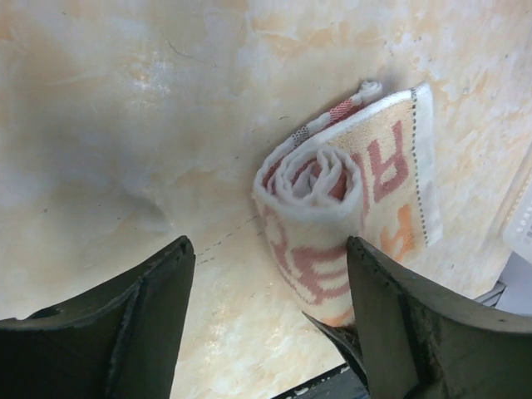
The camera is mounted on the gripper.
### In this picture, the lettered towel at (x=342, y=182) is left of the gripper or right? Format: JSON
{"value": "right"}

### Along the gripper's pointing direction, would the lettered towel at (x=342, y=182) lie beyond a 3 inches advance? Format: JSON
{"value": false}

